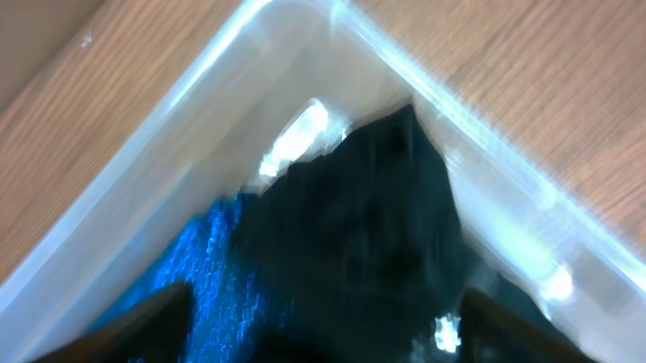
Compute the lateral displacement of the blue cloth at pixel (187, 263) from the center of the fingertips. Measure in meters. 0.08 m to the left
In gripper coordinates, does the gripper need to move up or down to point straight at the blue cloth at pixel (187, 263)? down
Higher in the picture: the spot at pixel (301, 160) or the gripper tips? the spot at pixel (301, 160)
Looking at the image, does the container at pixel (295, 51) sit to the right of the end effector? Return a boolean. false
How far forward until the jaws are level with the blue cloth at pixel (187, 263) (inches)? 3 in
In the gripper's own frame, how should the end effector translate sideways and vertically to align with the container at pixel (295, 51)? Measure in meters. 0.02 m to the left; 0.05 m up
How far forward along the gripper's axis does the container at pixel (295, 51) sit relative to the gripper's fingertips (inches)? 9 in
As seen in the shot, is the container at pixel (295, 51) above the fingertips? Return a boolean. true
